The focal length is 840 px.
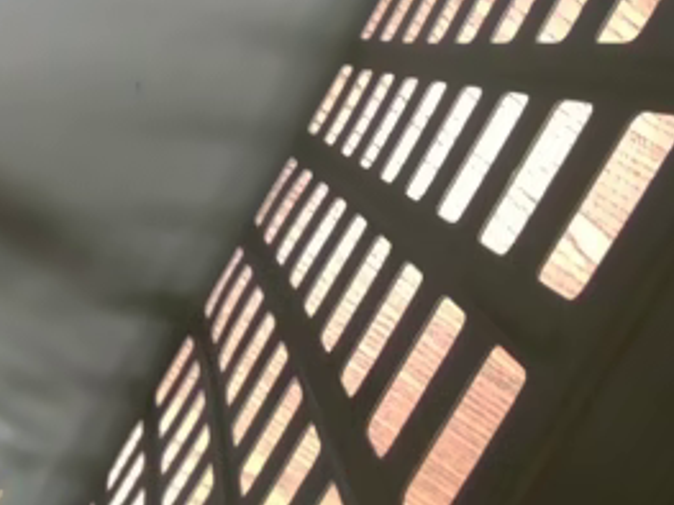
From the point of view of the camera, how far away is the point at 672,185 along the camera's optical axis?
0.322 feet

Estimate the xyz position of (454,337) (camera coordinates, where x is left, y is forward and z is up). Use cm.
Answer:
(-1.8, 13.2, -1.3)

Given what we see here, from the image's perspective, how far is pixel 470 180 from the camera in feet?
0.506

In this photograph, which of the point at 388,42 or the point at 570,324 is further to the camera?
the point at 388,42

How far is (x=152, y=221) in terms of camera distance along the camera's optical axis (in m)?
0.304

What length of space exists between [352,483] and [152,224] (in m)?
0.187

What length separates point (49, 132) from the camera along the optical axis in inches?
11.48

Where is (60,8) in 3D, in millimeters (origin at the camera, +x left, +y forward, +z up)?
(98, 282, 86)

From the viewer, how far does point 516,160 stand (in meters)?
0.142

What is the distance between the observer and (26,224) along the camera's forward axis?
0.298 metres

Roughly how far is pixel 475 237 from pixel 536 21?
0.048 m

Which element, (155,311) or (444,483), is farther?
(155,311)

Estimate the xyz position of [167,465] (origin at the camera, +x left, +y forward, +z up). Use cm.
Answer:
(5.0, 24.7, -6.2)

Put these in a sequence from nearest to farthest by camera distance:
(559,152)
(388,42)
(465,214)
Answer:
(559,152) < (465,214) < (388,42)

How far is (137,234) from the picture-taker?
30.5 cm

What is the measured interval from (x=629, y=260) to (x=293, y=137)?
21.3 cm

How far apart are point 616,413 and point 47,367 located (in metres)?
0.263

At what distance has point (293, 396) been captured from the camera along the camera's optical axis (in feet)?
0.605

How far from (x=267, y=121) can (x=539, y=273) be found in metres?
0.198

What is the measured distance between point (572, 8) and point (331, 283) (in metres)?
0.082

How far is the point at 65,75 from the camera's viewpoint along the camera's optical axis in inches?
11.32

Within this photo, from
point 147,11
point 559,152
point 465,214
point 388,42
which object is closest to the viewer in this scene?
point 559,152

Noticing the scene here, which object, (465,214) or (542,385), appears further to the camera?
(465,214)
